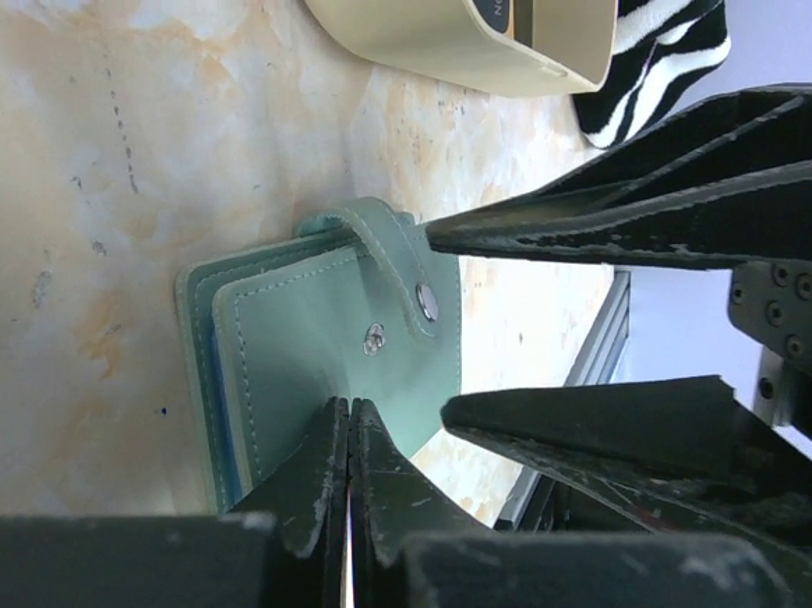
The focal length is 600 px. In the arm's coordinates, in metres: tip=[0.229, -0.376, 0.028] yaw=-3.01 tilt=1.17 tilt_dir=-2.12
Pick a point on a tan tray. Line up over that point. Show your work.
Tan tray: at (431, 38)
Where the gripper would land: (289, 404)
Error right in the image: about 0.010 m
Error up in the image: about 0.089 m
Image right, in the arm's axes = (cos(yaw), sin(yaw)) = (cos(-3.01), sin(-3.01)) = (-0.991, -0.131)
Image up, in the arm's axes = (-sin(yaw), cos(yaw)) = (0.131, -0.991)
Move = error right * image right + error up * image up = 0.010 * (-0.991, -0.131) + 0.089 * (0.131, -0.991) = (0.002, -0.090) m
Goal = tip + move = (0.229, -0.376) + (0.002, -0.090) = (0.231, -0.466) m
Length of the move = sqrt(0.002^2 + (-0.090)^2) = 0.090 m
Lined up to begin with (within 0.02 m)? 0.090 >= 0.02, so no
